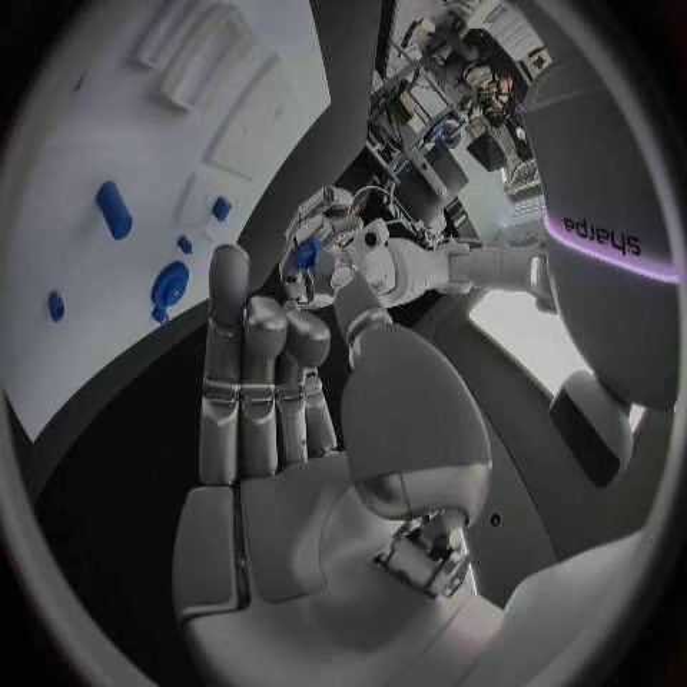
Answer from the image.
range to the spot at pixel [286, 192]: 14 inches
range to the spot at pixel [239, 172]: 8 inches
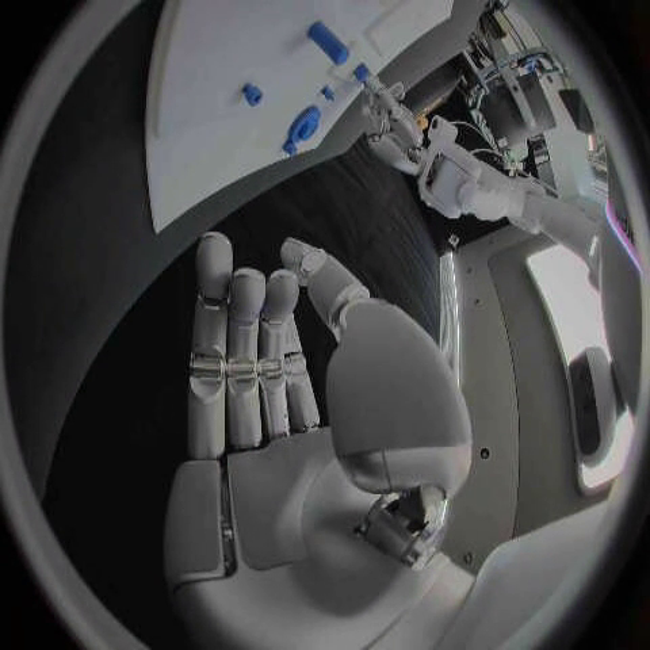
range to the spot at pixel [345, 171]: 48 inches
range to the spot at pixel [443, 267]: 97 inches
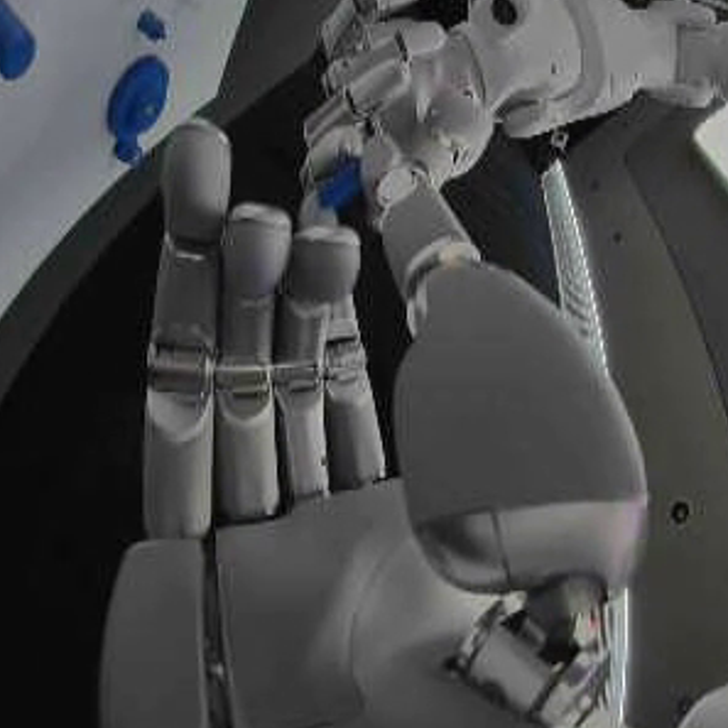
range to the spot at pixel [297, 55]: 20 inches
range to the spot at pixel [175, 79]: 9 inches
